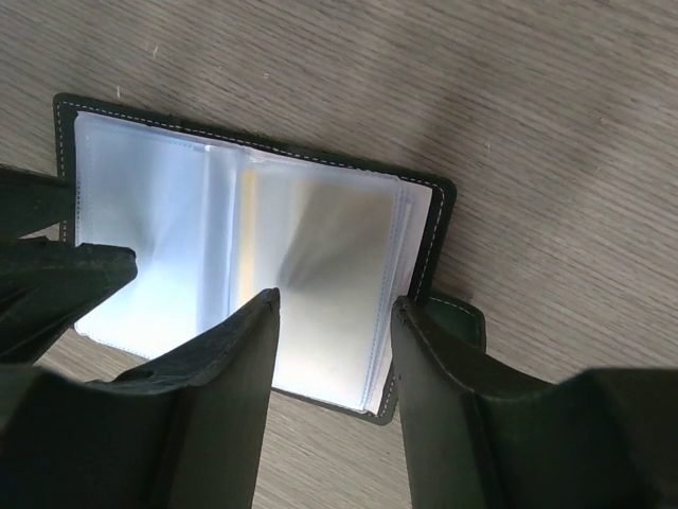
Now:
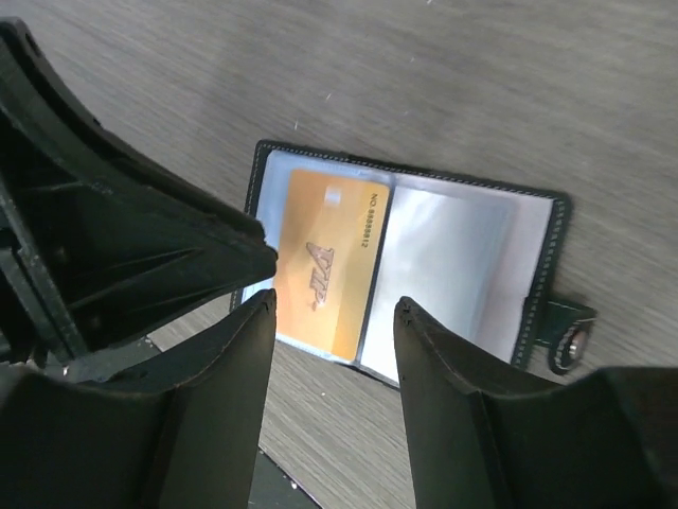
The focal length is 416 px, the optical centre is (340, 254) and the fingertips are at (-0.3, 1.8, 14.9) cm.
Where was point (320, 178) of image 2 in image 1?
[152, 154]
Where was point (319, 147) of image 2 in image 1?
[138, 107]
